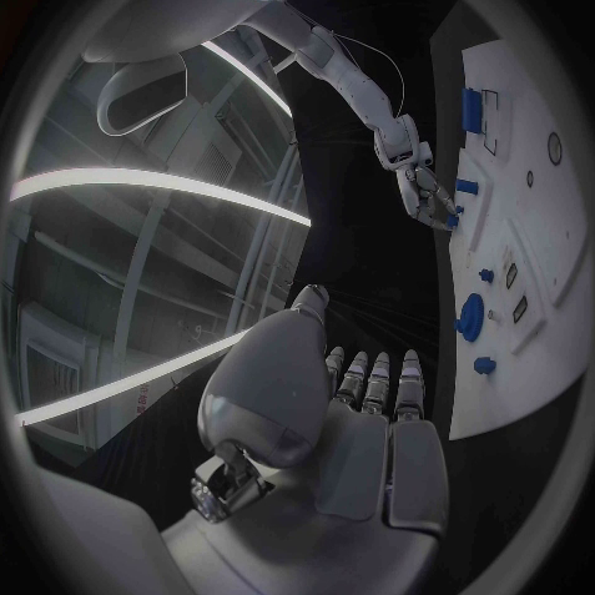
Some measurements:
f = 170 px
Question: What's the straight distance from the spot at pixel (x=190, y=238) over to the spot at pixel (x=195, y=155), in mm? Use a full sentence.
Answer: The actual distance between the spot at pixel (x=190, y=238) and the spot at pixel (x=195, y=155) is close to 950 mm.

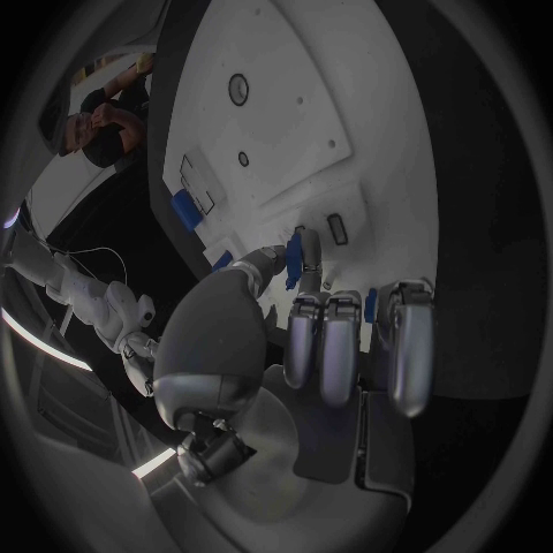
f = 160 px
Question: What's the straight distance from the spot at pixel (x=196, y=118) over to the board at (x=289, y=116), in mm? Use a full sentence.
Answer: The actual distance between the spot at pixel (x=196, y=118) and the board at (x=289, y=116) is close to 122 mm.

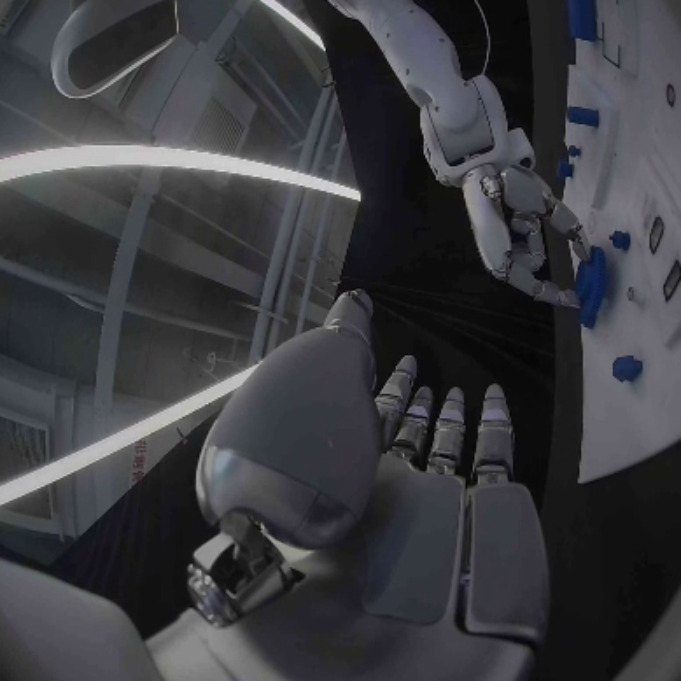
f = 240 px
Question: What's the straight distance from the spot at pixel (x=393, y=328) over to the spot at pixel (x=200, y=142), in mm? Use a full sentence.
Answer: The actual distance between the spot at pixel (x=393, y=328) and the spot at pixel (x=200, y=142) is close to 2224 mm.

